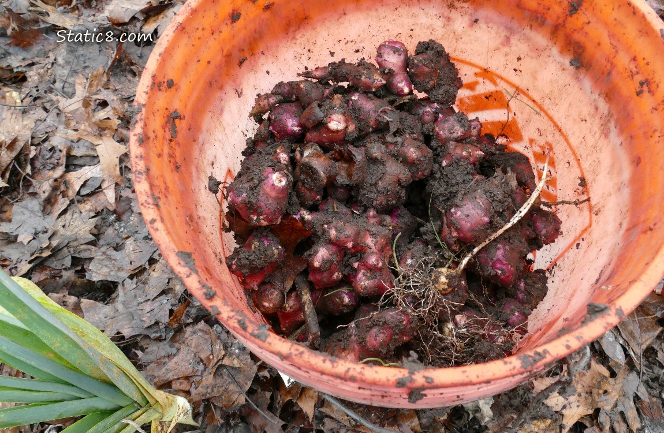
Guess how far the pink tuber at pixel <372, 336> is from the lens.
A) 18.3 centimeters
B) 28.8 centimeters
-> B)
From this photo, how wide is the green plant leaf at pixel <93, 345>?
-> 2.5 centimeters
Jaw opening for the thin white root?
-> 0.4 centimeters
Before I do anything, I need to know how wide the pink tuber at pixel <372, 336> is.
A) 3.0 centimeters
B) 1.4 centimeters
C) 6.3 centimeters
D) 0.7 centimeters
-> A)
